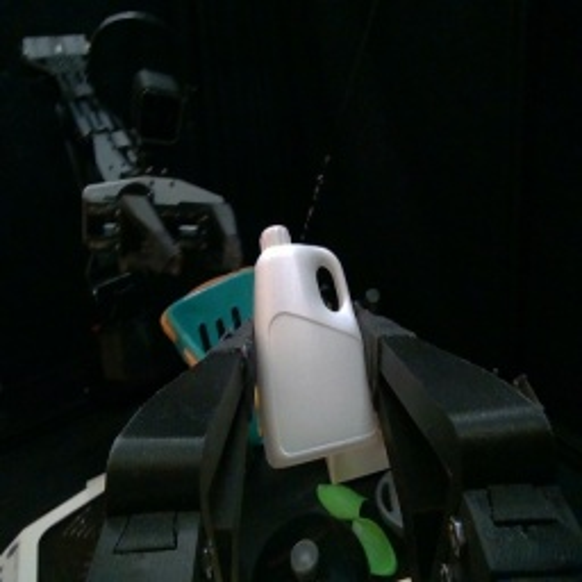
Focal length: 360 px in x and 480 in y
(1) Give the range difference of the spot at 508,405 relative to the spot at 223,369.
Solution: -0.026 m.
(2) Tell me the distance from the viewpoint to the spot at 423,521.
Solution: 0.101 m.
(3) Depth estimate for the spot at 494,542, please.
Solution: 0.066 m.
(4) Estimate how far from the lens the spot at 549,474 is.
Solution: 0.071 m.
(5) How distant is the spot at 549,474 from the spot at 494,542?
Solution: 0.017 m.
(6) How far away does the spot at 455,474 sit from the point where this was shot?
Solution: 0.074 m.
